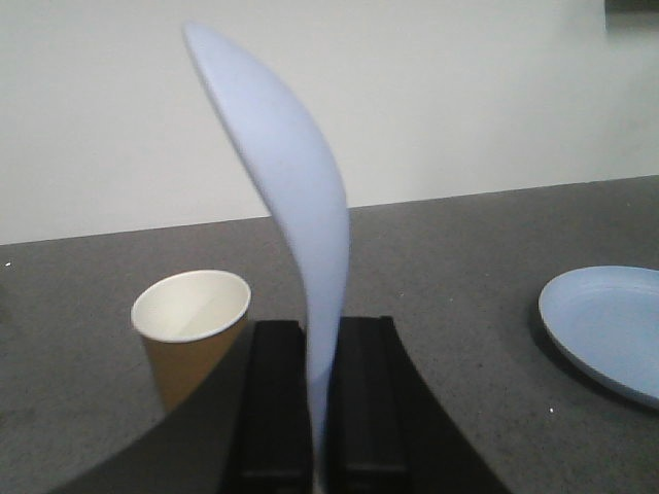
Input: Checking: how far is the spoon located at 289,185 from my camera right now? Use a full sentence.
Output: The depth of the spoon located at 289,185 is 8.8 centimetres.
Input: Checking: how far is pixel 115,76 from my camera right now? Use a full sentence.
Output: The depth of pixel 115,76 is 71.1 centimetres.
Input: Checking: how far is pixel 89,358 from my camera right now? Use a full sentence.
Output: The depth of pixel 89,358 is 52.4 centimetres.
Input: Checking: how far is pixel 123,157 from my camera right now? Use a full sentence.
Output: The depth of pixel 123,157 is 75.8 centimetres.
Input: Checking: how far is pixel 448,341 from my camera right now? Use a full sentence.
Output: The depth of pixel 448,341 is 53.2 centimetres.
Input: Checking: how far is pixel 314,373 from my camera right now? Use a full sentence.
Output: The depth of pixel 314,373 is 9.4 centimetres.
